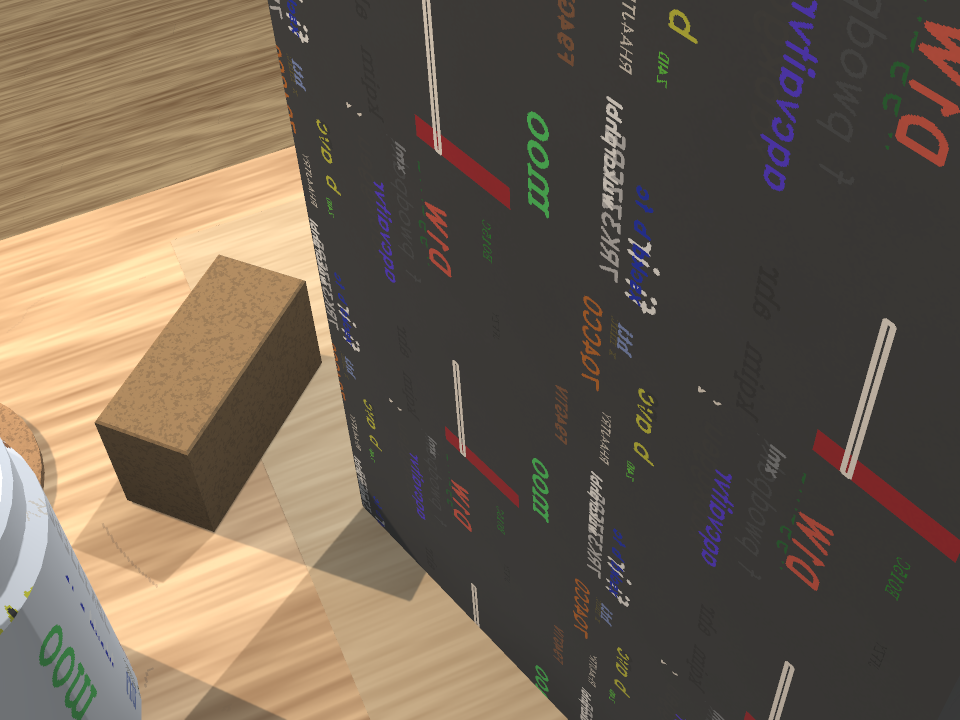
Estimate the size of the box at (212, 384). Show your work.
Actual size ≈ 9.3 cm
Endpoints: (137, 503), (283, 274)
Apparent size = √((283 − 137)² + (503 − 274)²) = 272 px
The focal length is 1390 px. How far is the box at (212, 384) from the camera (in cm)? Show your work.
Depth = focal length × actual size / apparent size = 1390 × 9.3 / 272 = 47.5 cm
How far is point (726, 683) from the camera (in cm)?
31.9
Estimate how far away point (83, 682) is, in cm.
37.4
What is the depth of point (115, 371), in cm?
52.1
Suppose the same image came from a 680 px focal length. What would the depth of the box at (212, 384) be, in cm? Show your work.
Depth = focal length × actual size / apparent size = 680 × 9.3 / 272 = 23.3 cm
